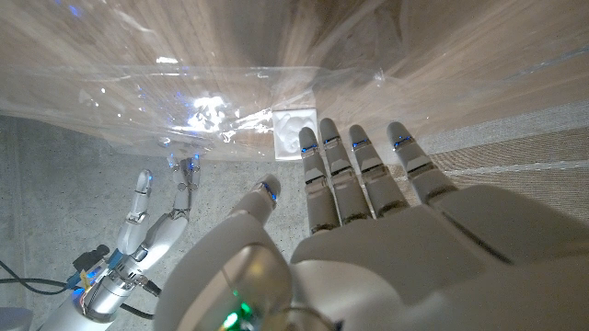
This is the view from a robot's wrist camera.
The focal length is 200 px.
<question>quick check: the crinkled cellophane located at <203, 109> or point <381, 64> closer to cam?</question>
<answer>That's point <381, 64>.</answer>
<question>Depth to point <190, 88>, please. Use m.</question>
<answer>It's about 0.163 m away.</answer>
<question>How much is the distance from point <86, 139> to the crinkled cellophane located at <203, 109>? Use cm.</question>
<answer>About 105.2 cm, straight-line.</answer>
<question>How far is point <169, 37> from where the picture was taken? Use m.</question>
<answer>0.105 m from the camera.</answer>
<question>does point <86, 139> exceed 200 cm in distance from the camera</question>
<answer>no</answer>
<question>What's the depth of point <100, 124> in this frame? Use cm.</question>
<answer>Somewhere near 22.4 cm.</answer>
